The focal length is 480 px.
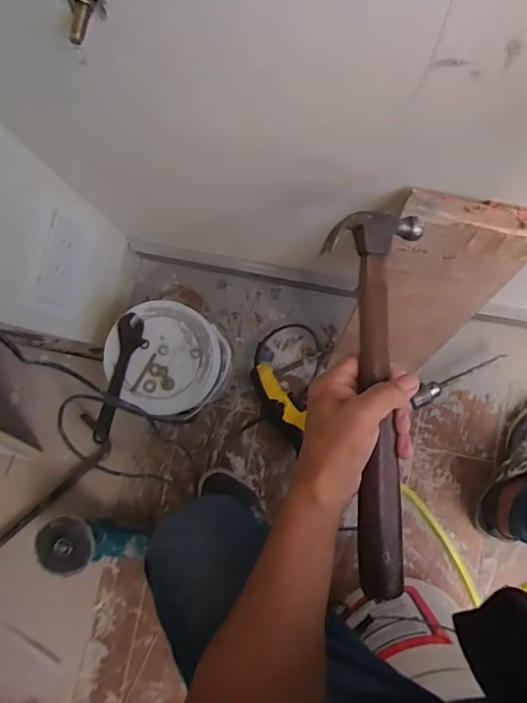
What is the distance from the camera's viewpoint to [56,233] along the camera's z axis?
58.1cm

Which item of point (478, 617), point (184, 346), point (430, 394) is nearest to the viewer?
point (478, 617)

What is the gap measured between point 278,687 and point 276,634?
0.039 metres

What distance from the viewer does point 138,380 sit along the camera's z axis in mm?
704

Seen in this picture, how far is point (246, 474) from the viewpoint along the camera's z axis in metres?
0.882

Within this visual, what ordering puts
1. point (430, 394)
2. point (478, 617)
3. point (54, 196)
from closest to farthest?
point (478, 617) → point (54, 196) → point (430, 394)

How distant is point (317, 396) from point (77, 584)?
0.772m

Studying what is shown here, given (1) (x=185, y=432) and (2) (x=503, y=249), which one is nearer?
(2) (x=503, y=249)

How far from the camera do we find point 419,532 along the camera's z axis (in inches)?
34.07

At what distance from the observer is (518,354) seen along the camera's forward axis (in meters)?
0.861

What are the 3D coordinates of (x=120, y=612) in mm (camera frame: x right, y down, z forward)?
(-271, 495, 907)

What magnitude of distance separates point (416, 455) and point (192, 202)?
58.4cm

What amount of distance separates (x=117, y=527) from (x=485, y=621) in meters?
0.623

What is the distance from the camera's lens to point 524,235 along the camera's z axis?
0.454 m

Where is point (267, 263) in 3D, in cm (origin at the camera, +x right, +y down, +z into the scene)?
(0.7, -15.2, 82.1)

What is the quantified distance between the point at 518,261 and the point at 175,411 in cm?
48.4

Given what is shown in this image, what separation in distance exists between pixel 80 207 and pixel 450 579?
0.861 metres

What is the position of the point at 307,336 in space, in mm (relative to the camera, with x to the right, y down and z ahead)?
(82, -29, 888)

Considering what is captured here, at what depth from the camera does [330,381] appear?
1.318 feet

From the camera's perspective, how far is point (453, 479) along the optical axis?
2.842 feet

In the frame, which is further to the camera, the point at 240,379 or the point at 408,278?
the point at 240,379

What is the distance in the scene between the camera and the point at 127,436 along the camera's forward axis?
0.882 meters

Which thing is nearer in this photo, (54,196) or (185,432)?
(54,196)
